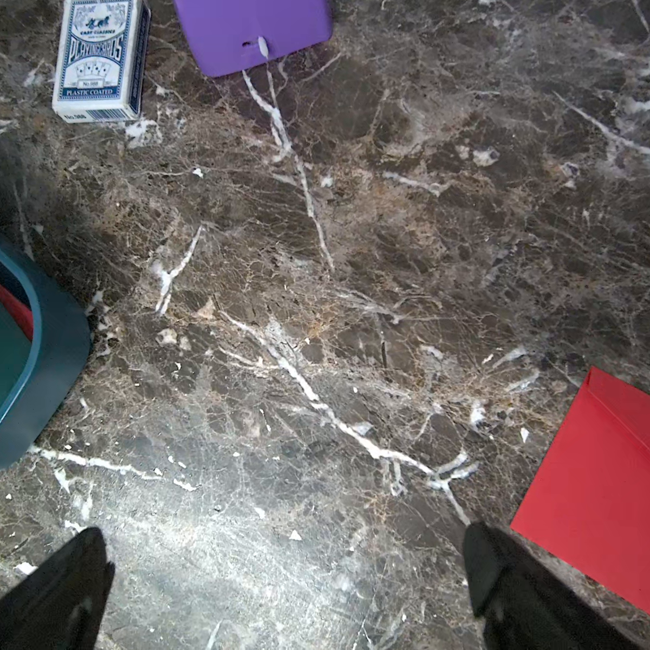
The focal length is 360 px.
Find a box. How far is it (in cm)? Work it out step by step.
Location: (97, 86)
Opposite edges: (58, 56), (143, 65)
Size in pixels = sqrt((143 - 58)**2 + (65 - 56)**2) = 85 px
Actual size ~ 6.9 cm
Distance = focal length * actual size / size in pixels = 360 * 6.9 / 85 = 29.2 cm
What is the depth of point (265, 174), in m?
0.278
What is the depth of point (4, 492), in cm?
28.8
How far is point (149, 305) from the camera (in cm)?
28.3
